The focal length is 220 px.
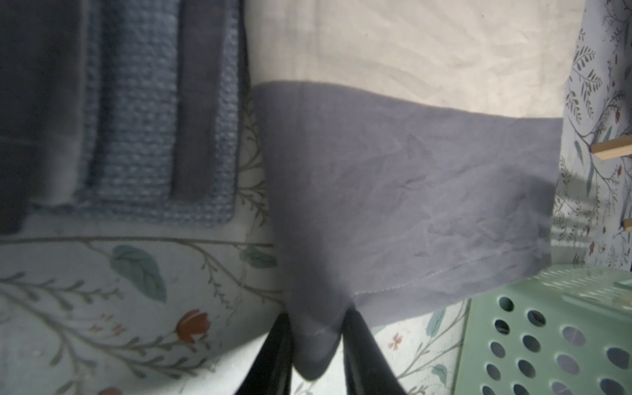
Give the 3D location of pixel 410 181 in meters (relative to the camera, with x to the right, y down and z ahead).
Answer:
(0.035, -0.005, 0.081)

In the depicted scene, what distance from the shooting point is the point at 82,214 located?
0.209 ft

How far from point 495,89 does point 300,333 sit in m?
0.128

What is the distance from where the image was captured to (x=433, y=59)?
0.265ft

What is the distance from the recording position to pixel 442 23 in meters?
0.080

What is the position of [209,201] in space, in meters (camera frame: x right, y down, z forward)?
(-0.036, 0.001, 0.075)

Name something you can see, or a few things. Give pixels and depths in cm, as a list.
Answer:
- mint-green basket (547, 342): 12.4 cm

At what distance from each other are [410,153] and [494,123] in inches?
2.20

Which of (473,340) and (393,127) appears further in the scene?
(473,340)

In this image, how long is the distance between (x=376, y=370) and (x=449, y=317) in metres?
0.128

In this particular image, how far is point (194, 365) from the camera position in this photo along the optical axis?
0.281 feet

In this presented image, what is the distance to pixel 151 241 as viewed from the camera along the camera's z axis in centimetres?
7.5

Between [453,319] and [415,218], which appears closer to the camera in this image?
[415,218]

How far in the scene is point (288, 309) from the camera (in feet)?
0.281

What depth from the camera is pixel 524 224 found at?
132 mm

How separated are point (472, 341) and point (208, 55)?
0.219 metres

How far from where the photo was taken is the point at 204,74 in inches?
2.53

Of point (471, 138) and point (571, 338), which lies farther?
point (571, 338)
